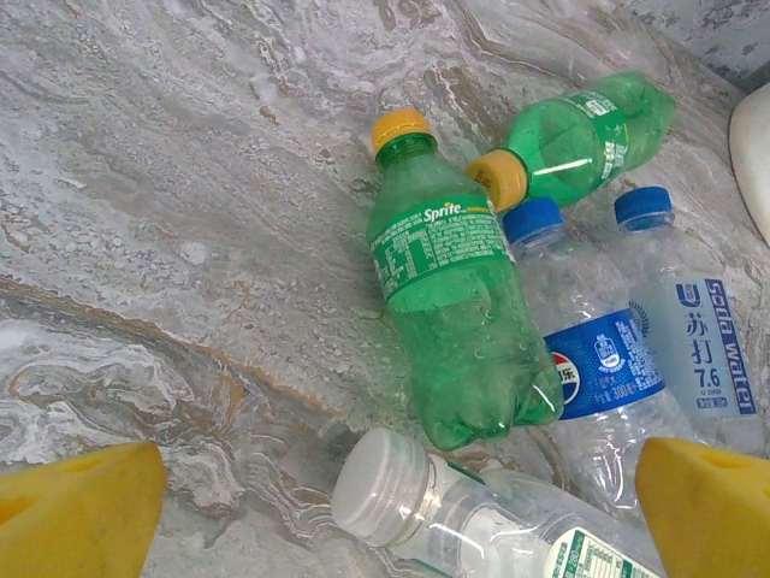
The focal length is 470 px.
With y measured upward from the image's bottom edge, is the y of the green bottle at (451, 313) greater than the y of the white-capped bottle at (481, 524)?
yes
In a NumPy image array indexed as img[row, col] with row 0 at the top, is the row index of the white-capped bottle at (481, 524) larger than that of the green bottle at (451, 313)?
yes
